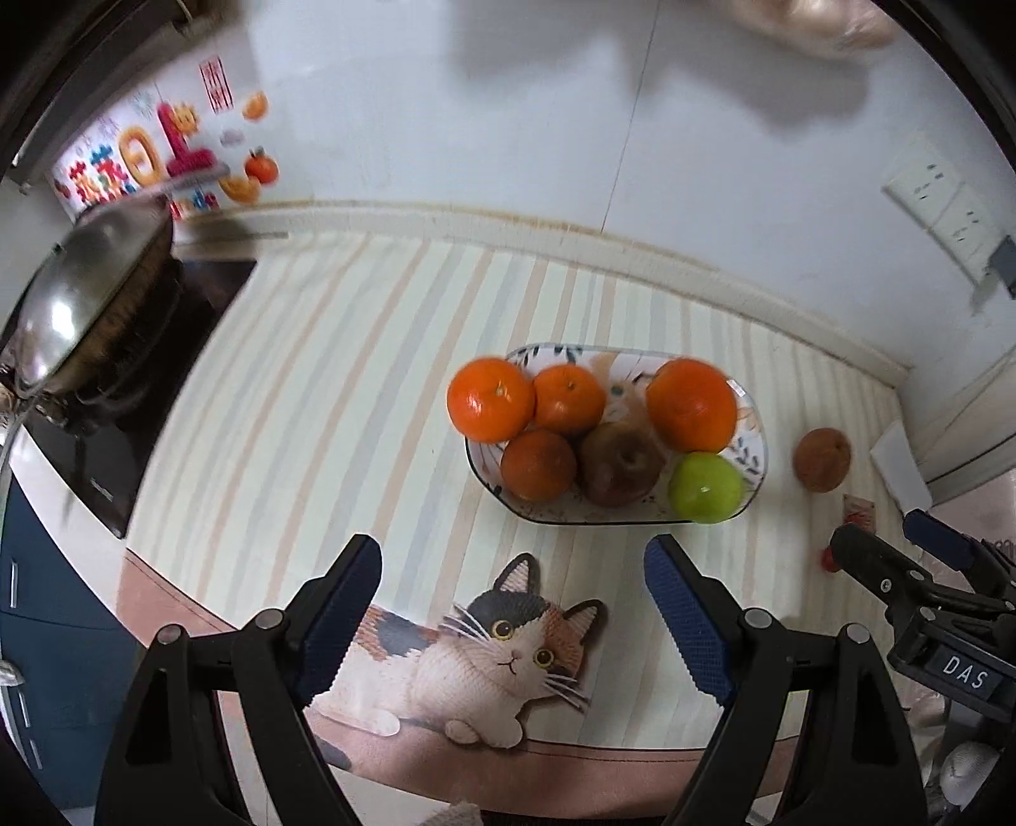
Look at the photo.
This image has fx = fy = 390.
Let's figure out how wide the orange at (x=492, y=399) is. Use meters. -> That'd be about 0.063m.
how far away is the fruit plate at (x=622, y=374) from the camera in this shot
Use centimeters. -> About 34.9cm.
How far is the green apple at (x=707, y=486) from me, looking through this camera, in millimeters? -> About 258mm from the camera.
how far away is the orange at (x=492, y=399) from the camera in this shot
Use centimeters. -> About 26.7cm.
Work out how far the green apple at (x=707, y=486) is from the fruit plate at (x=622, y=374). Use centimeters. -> Straight line: 13.6cm.
